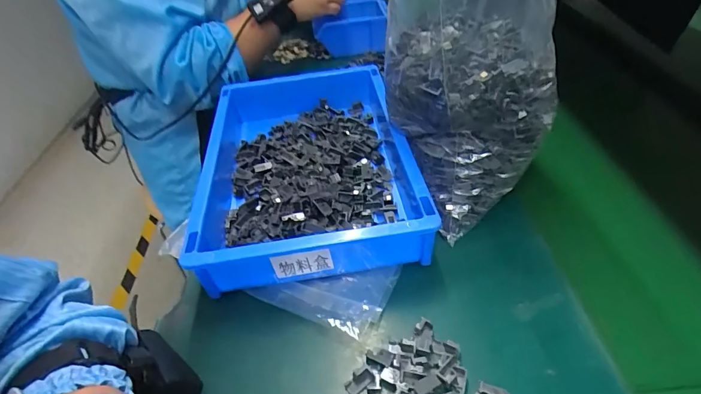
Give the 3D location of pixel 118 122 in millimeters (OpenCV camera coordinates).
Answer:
(-452, -145, 775)

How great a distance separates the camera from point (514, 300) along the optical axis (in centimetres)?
33.6

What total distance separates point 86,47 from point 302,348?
66.9 cm

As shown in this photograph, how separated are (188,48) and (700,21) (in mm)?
750

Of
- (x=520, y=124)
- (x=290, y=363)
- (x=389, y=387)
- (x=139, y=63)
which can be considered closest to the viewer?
(x=389, y=387)

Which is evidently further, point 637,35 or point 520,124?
point 637,35

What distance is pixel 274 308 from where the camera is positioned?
347mm

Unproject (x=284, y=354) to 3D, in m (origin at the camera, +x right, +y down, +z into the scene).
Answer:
(-0.054, 0.128, 0.324)

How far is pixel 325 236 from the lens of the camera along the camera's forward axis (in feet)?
1.026

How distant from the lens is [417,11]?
39.4 cm

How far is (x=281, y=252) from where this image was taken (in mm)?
318

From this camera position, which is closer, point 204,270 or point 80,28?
point 204,270

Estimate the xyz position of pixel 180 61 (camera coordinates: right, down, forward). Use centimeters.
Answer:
(-25.3, -20.1, 59.2)

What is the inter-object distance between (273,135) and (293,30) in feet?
0.971

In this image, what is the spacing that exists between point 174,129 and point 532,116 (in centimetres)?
61.7

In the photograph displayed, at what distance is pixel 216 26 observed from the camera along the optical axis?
2.026ft

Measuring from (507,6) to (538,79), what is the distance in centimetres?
7.0

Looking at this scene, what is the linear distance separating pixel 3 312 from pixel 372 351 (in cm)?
24.4

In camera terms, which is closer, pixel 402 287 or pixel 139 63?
pixel 402 287

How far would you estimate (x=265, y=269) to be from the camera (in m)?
0.340

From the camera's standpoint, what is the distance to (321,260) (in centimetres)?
33.9

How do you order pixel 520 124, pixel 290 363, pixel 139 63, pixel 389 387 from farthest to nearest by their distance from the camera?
pixel 139 63 → pixel 520 124 → pixel 290 363 → pixel 389 387

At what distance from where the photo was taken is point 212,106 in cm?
65.3
